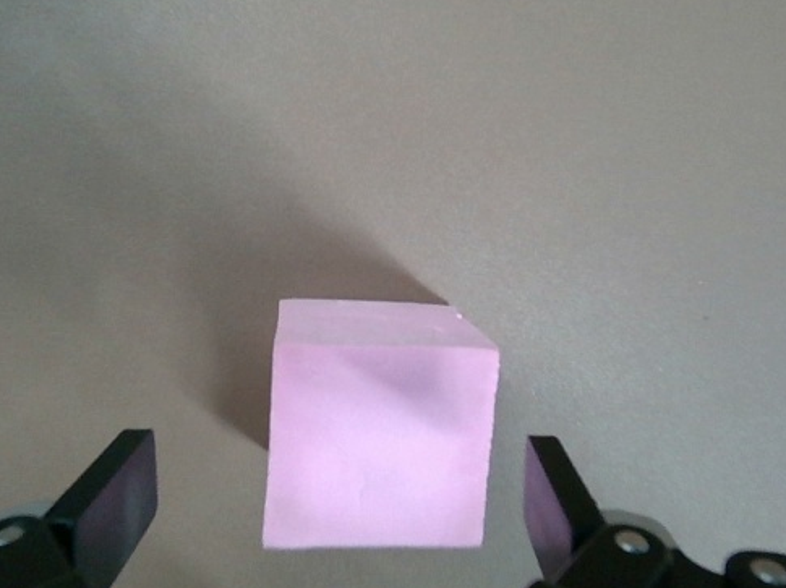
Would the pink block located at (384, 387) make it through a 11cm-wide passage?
Yes

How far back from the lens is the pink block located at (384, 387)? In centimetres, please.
Its depth is about 16.7cm.

